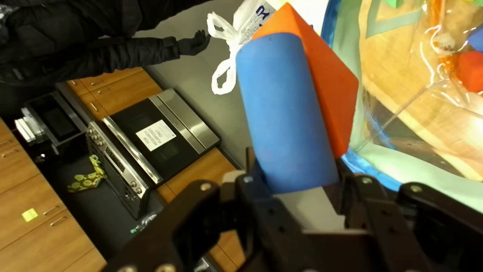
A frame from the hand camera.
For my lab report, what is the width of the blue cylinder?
0.036 meters.

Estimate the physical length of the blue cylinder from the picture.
0.077 meters.

